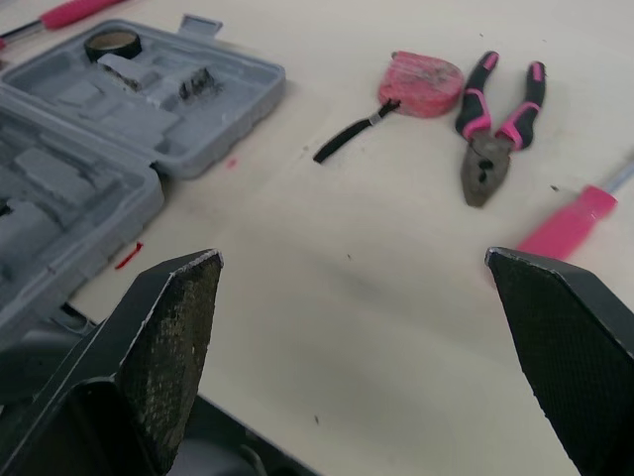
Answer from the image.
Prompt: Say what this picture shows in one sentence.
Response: A gripper's two dark jaws reach over a pale tabletop with pliers, pink-handled tools, a small pink object with a black strap and an open grey tool case.

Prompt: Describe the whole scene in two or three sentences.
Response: A pale, slightly marked tabletop holds an open grey plastic case on the left, with a dark roll of tape in it. Pink-and-black pliers, a worn pink object with a black strap and a pink-handled tool lie towards the right, and part of another pink-handled tool shows at the top left. The dark jaws of a gripper come into view at the lower left and right.

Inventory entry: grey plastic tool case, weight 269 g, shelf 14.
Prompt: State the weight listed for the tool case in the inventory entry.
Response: 269 g

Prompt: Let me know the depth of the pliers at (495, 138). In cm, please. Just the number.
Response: 25

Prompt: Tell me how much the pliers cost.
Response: I can't tell their price from the photo.

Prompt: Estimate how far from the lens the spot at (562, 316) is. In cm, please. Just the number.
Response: 7

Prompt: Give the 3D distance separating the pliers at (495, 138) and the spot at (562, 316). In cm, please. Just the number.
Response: 21

